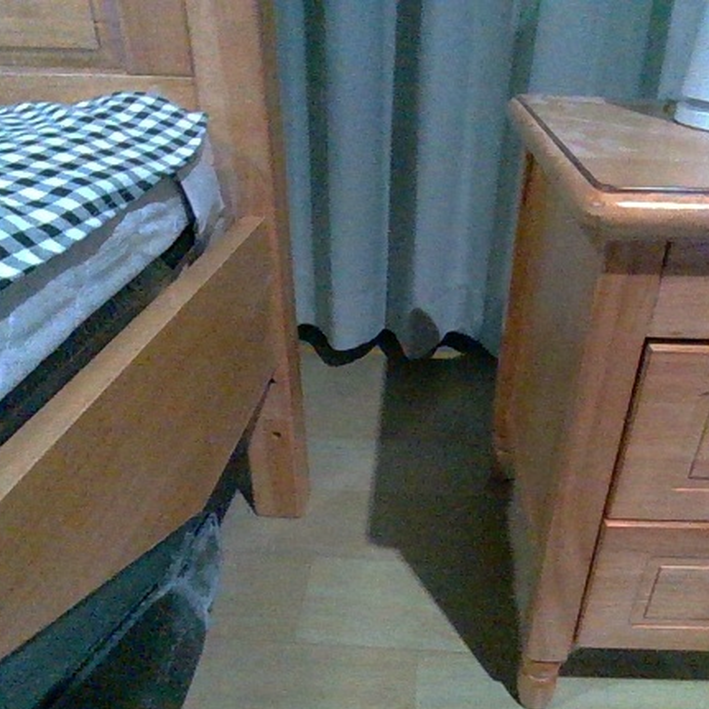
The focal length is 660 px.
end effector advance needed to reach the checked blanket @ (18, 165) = 32.0cm
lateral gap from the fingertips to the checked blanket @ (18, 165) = 24.2cm to the left
